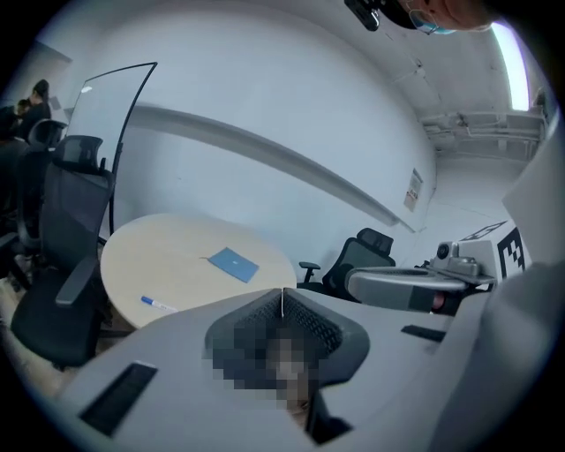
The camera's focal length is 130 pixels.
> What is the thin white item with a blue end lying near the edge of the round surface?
It looks like a marker pen.
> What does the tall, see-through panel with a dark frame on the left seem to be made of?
Glass or clear plastic
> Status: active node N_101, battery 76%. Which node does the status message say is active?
N_101
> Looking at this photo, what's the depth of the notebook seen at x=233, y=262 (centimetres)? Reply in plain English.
The notebook seen at x=233, y=262 sits about 63.8 centimeters away.
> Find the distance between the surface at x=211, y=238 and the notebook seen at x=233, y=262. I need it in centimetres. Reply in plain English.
They're about 25.4 centimeters apart.
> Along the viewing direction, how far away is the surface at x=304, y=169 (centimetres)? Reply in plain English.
Around 115.3 centimeters.
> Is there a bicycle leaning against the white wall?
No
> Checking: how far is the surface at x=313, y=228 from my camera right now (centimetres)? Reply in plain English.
136.5 centimeters, roughly.
